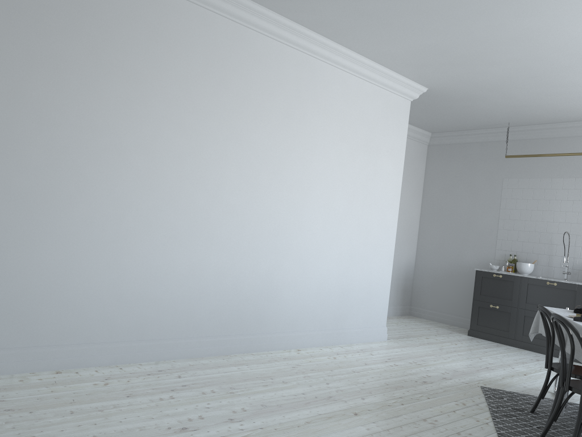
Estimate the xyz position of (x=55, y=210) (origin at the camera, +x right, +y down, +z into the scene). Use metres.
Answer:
(-1.77, -0.06, 3.79)

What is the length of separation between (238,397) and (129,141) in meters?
2.21

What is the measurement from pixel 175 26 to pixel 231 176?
1405mm

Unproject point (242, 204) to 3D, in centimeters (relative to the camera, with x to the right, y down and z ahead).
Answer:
(-47, -14, 494)

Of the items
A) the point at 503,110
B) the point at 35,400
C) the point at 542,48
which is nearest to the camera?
the point at 35,400

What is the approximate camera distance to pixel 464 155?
28.8 feet

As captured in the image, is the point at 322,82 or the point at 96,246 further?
the point at 322,82

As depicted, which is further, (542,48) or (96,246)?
(542,48)

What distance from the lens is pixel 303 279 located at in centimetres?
554

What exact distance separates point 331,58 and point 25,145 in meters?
3.28

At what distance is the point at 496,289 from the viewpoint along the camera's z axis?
24.6ft

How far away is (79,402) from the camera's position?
3248mm

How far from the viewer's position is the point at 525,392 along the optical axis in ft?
15.7

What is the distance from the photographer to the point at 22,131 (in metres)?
3.61

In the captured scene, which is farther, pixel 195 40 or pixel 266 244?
pixel 266 244

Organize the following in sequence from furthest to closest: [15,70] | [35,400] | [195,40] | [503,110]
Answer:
1. [503,110]
2. [195,40]
3. [15,70]
4. [35,400]

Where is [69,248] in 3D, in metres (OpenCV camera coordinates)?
(-1.70, 0.23, 3.87)

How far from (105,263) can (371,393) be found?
242cm

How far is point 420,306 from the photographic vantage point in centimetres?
912

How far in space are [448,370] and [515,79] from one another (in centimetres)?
344

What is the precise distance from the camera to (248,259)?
5.02m

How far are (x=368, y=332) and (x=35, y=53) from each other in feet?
15.4

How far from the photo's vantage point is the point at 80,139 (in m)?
3.88
